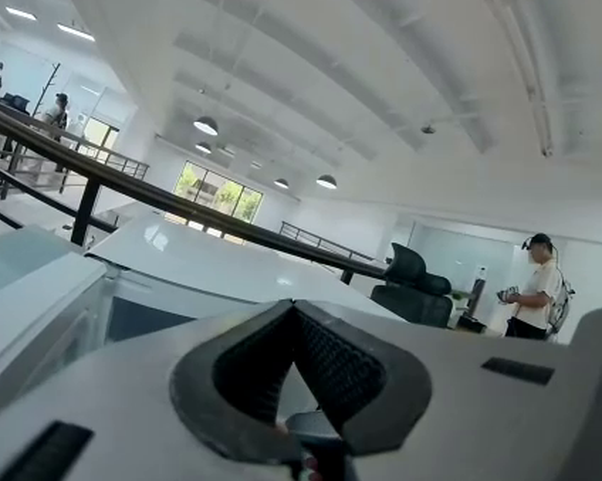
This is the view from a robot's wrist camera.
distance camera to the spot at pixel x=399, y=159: 15.3 ft
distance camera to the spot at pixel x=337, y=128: 14.5 ft
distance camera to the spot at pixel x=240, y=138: 17.0 ft
